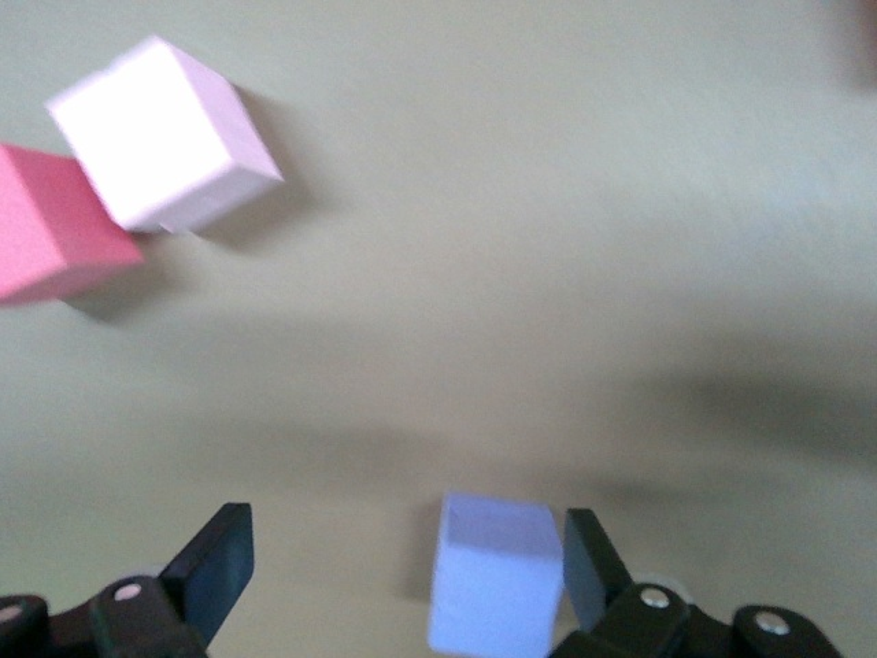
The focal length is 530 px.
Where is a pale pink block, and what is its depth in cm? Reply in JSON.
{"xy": [159, 130], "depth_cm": 22.8}
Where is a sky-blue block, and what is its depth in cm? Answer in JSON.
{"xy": [498, 579], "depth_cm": 24.9}
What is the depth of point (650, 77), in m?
0.27
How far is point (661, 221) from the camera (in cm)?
27.6
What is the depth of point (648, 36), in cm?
26.3
